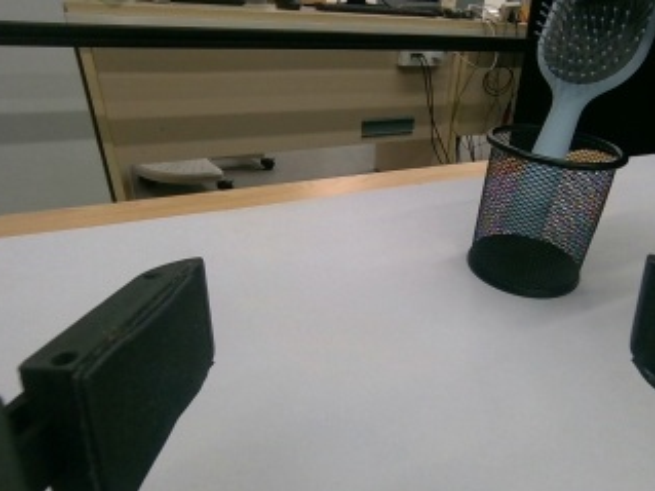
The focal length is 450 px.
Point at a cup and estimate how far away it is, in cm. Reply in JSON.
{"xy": [545, 192], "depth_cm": 27.1}
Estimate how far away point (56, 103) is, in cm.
111.2
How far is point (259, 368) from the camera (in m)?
0.232
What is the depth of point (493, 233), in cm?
30.7
